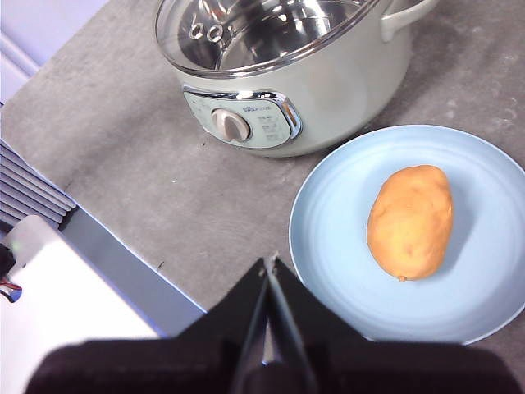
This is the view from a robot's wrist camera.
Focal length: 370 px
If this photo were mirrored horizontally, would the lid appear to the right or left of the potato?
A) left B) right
B)
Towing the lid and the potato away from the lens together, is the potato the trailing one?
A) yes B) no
A)
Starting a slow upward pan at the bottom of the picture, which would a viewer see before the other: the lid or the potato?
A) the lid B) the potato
B)
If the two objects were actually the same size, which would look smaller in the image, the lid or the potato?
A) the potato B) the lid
B)
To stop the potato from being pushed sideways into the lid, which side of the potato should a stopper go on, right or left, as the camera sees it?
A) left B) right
A)
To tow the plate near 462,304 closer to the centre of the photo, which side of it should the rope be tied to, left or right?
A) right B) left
B)
